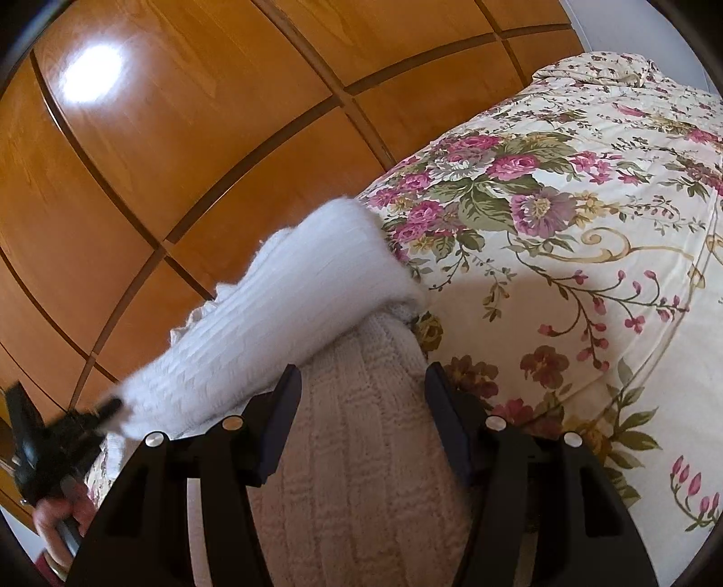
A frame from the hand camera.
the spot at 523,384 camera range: 3.5 in
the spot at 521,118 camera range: 10.0 in
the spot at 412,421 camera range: 4.1 in
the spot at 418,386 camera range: 4.6 in
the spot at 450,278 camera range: 6.2 in
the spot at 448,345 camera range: 5.0 in
